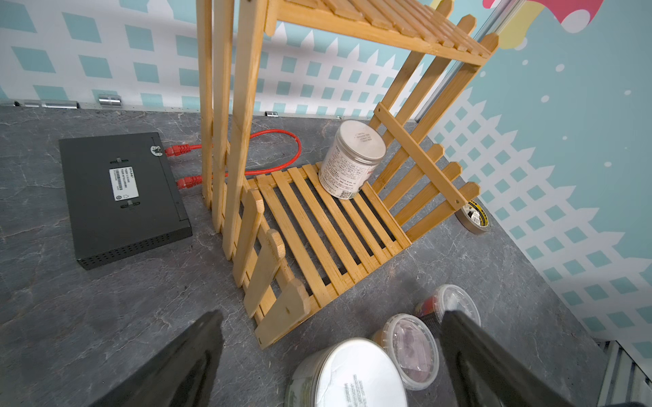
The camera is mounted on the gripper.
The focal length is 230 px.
Question: Do we move right or left to line up with the black box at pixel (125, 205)?
Answer: Left

Question: What's the horizontal offset of the white-lidded canister at pixel (356, 153) from the tool tip in this view?
Answer: 41 mm right

Question: The white-lidded canister at pixel (356, 153) — depth?
Answer: 335 mm

Question: I need the approach-axis distance from the fingertips to the black box.
Answer: 166 mm

